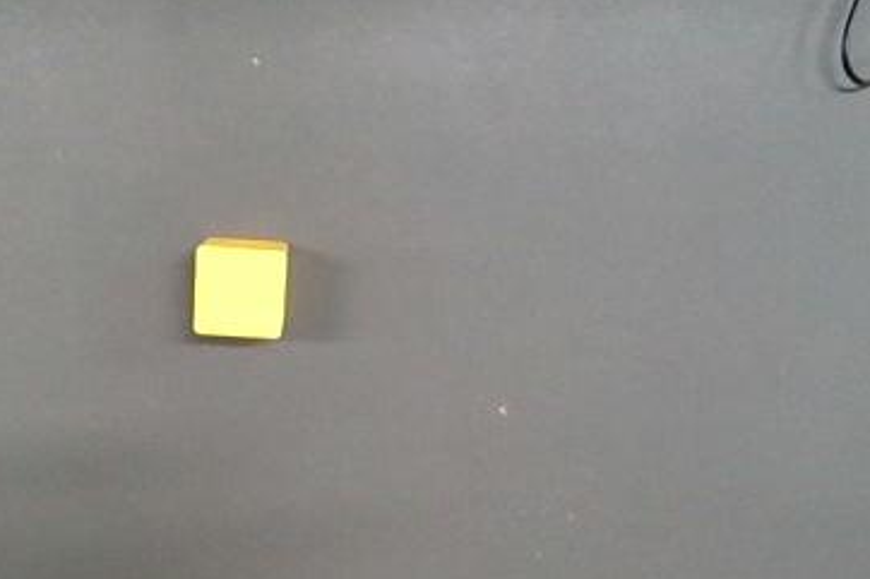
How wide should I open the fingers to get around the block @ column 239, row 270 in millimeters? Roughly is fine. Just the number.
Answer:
50
